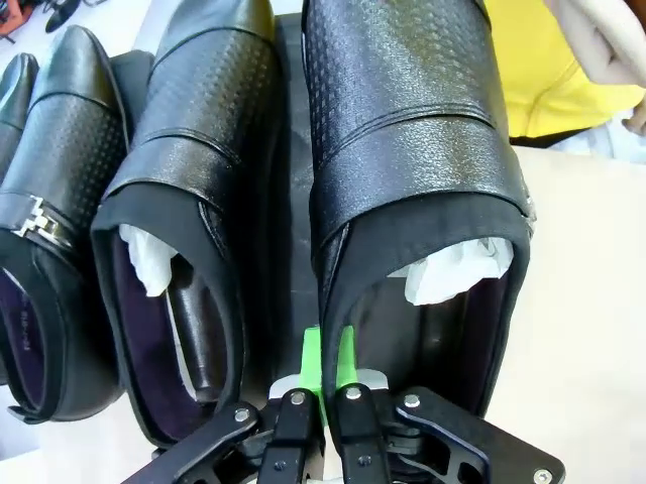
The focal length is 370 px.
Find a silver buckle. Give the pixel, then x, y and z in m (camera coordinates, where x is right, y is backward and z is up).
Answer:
(35, 222), at (-0.149, -0.147, 0.013)

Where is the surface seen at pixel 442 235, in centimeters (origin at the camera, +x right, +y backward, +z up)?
(2.7, -8.1, 0.3)

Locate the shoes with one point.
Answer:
(404, 151)

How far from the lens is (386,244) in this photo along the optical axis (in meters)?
0.09

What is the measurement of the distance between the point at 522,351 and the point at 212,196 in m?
0.26

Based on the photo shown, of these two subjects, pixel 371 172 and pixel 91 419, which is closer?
pixel 371 172

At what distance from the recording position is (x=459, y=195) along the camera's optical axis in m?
0.08

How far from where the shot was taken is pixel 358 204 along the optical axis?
0.09 metres

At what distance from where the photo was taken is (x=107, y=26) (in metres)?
1.62

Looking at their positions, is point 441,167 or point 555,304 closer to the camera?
point 441,167

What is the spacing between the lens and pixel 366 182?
0.09 metres

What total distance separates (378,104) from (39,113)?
21.9 cm

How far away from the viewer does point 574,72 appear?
24.6cm

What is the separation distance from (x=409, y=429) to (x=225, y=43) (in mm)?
179

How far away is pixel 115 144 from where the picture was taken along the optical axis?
0.636ft

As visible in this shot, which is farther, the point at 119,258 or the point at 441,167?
the point at 119,258

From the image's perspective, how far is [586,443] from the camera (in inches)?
9.32

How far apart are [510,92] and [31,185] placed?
1.292 ft

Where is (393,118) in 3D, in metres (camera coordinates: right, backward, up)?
(0.018, -0.092, 0.034)
